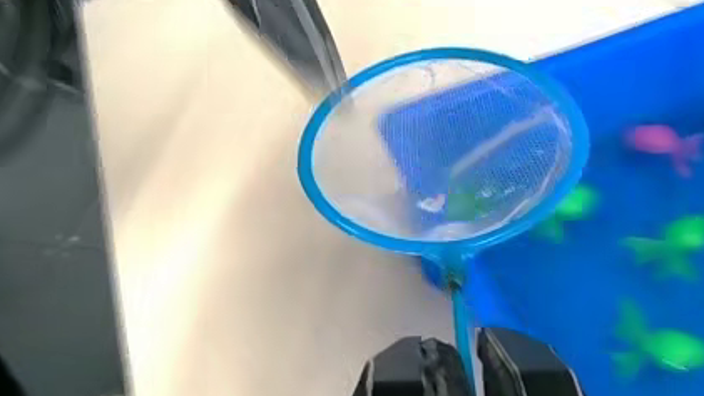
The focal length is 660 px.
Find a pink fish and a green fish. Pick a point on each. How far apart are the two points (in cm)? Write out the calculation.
Pink fish: pixel (658, 141), depth ~ 33.3 cm
Green fish: pixel (691, 233), depth ~ 29.8 cm
Offset across the image ~ 5.0 cm
Depth offset = 33.3 - 29.8 = 3.5 cm
Total distance = sqrt(offset across the image**2 + depth offset**2) = sqrt(5.0**2 + 3.5**2) = 6.1 cm
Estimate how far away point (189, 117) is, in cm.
42.9
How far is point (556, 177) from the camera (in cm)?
16.1
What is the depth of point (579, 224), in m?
0.310
